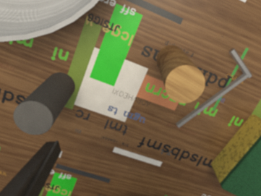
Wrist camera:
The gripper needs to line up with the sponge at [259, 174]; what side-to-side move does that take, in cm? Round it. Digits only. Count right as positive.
9

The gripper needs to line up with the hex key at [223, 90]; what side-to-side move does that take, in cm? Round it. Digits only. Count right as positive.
6

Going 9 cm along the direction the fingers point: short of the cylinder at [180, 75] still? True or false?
false

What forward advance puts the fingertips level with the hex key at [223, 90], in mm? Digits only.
116

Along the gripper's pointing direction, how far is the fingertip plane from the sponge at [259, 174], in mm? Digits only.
77

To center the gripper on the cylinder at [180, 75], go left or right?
right

